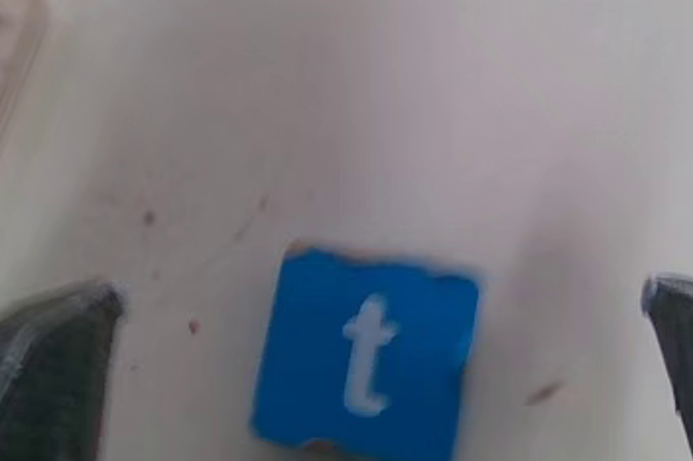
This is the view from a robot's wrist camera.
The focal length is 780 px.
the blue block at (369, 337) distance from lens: 11.3 centimetres
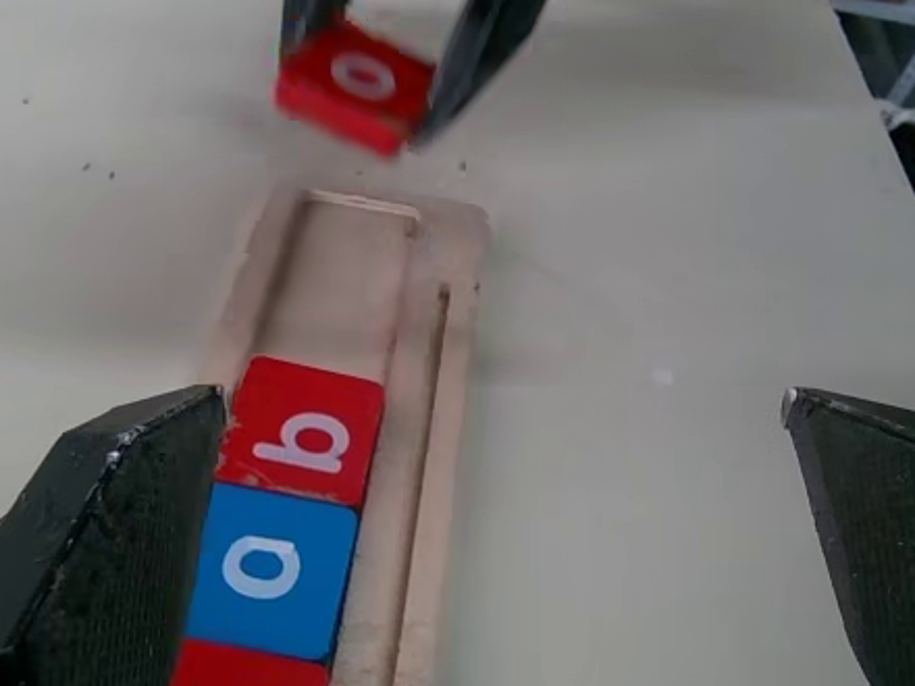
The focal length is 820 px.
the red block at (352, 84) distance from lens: 18.3 centimetres
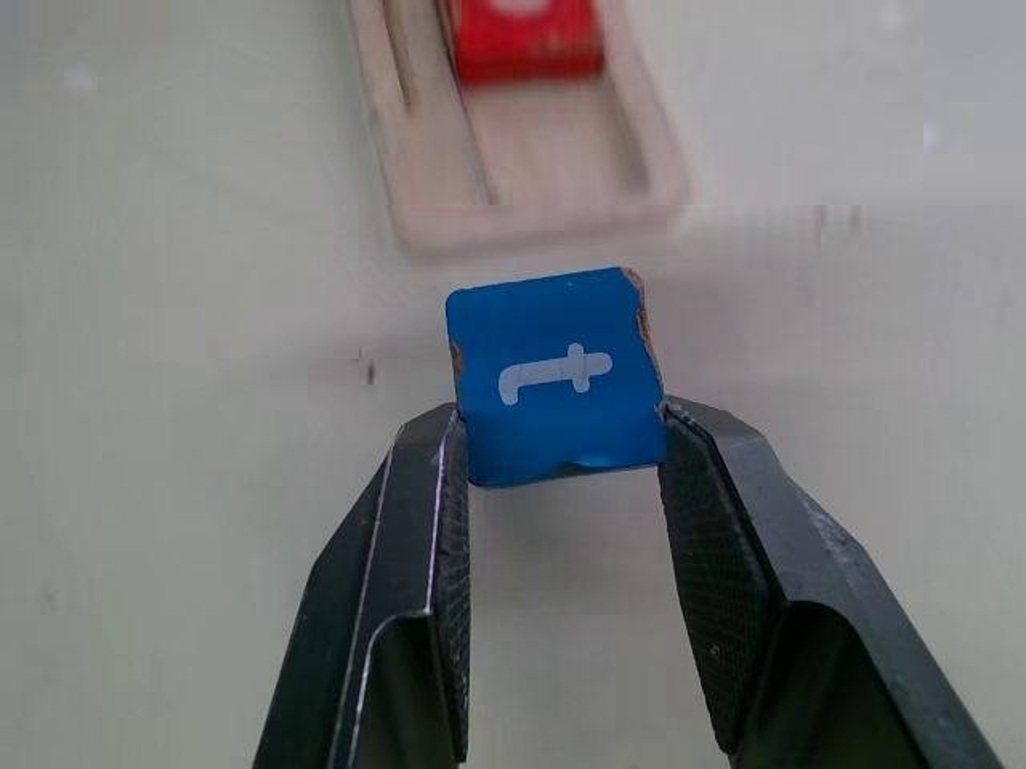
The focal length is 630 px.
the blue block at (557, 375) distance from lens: 9.9 centimetres
